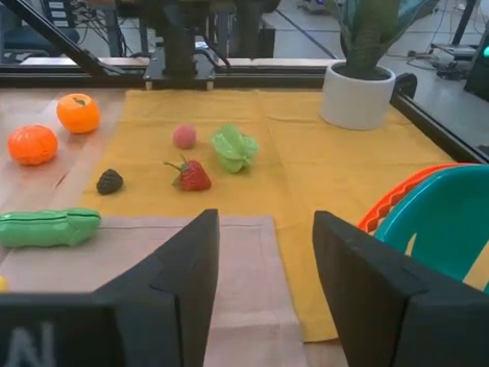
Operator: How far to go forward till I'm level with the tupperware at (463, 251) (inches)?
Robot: 5.2 in
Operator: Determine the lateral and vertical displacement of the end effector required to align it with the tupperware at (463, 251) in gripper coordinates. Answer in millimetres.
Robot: right 171 mm; down 90 mm
